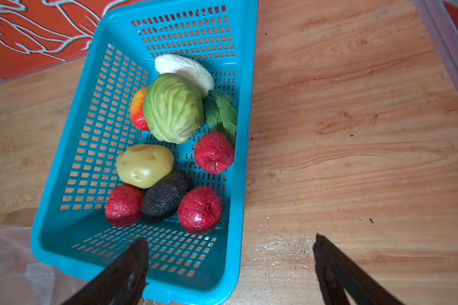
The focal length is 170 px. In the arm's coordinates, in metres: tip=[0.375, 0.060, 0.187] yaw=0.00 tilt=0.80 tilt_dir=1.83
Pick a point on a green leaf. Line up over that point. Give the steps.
Green leaf: pixel (222, 113)
Spot straight below the gripper: (259, 218)
Offset right in the image: about -0.048 m
Offset up in the image: about 0.147 m
Image right, in the arm's axes = (cos(yaw), sin(yaw)) = (cos(0.00), sin(0.00)) = (1.000, 0.000)
Image up, in the arm's axes = (-sin(yaw), cos(yaw)) = (0.000, 1.000)
Move = offset right * image right + offset up * image up = -0.048 * (1.000, 0.000) + 0.147 * (0.000, 1.000) = (-0.048, 0.147) m
Target = tip + move = (0.375, 0.060) + (-0.048, 0.147) = (0.327, 0.207) m
Distance to move = sqrt((-0.048)^2 + 0.147^2) = 0.155 m
Already lined up (within 0.02 m)? 0.155 >= 0.02, so no
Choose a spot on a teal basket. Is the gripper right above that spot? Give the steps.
Teal basket: pixel (243, 158)
Spot straight below the gripper: (259, 218)
Offset right in the image: about -0.003 m
Offset up in the image: about 0.060 m
Image right, in the arm's axes = (cos(yaw), sin(yaw)) = (cos(0.00), sin(0.00)) = (1.000, 0.000)
Image up, in the arm's axes = (-sin(yaw), cos(yaw)) = (0.000, 1.000)
Move = offset right * image right + offset up * image up = -0.003 * (1.000, 0.000) + 0.060 * (0.000, 1.000) = (-0.003, 0.060) m
Target = tip + move = (0.375, 0.060) + (-0.003, 0.060) = (0.372, 0.120) m
Distance to move = sqrt((-0.003)^2 + 0.060^2) = 0.060 m
Lined up (within 0.02 m)? 0.060 >= 0.02, so no
